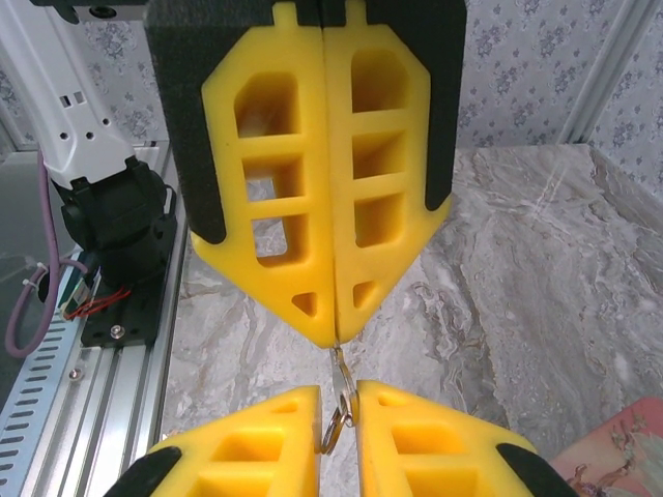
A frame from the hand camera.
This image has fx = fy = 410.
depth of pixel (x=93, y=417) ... 0.350 meters
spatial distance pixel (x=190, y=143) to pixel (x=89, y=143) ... 0.331 meters
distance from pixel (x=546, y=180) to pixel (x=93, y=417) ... 0.686 meters
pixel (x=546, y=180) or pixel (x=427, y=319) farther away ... Pixel (x=546, y=180)
